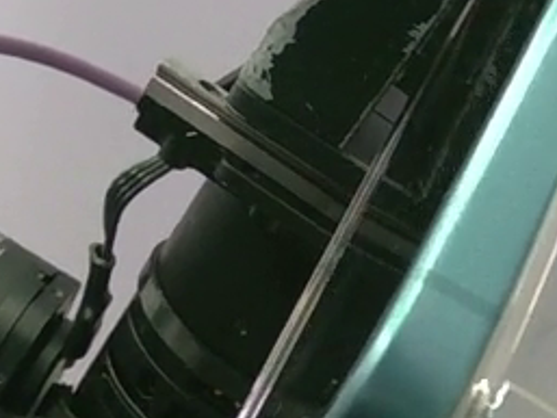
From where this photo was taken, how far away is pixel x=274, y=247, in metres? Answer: 0.184 meters
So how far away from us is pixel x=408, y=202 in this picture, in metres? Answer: 0.156 meters
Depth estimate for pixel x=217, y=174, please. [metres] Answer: 0.166 meters
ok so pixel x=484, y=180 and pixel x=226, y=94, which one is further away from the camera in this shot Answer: pixel x=226, y=94
